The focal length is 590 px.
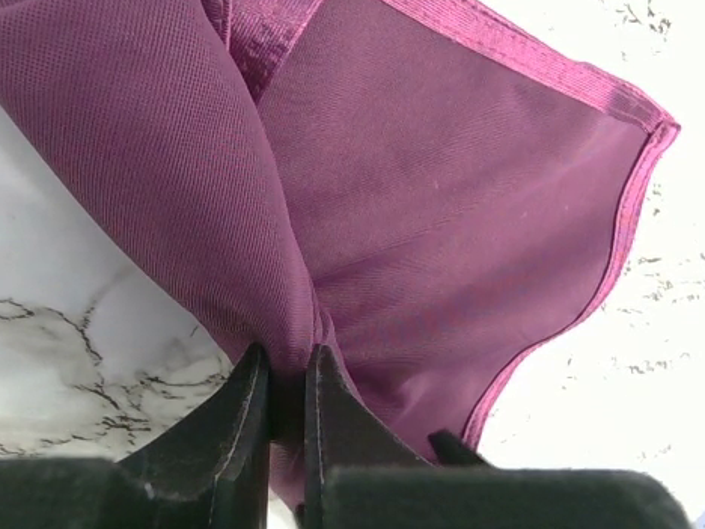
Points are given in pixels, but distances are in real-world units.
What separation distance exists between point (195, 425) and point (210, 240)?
0.04m

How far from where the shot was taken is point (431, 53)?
144 mm

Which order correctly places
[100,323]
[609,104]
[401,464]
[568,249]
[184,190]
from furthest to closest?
[568,249] → [609,104] → [100,323] → [184,190] → [401,464]

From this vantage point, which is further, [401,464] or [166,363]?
[166,363]

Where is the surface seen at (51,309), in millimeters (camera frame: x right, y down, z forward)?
(-66, 10, 125)

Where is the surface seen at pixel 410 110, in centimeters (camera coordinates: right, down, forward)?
(1.4, -3.8, 15.0)

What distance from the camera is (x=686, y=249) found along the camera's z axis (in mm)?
289

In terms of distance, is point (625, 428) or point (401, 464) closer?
point (401, 464)

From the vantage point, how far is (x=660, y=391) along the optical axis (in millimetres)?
383

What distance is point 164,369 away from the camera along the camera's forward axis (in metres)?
0.15

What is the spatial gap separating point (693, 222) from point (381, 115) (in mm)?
200

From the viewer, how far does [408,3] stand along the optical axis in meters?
0.13

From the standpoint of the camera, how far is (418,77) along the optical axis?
0.479 feet

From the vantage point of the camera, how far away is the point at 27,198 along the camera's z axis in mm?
111

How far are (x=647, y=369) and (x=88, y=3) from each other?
0.35 m

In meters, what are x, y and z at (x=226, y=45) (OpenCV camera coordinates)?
(-0.024, -0.042, 0.114)

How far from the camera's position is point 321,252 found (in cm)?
15.6

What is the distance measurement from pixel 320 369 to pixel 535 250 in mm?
121

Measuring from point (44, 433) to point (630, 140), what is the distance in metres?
0.20

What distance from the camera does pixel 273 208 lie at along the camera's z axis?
12.3cm

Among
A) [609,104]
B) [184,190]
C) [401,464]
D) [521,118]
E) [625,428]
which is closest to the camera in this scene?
[401,464]

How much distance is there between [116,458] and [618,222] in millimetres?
199

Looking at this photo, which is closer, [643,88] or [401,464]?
[401,464]
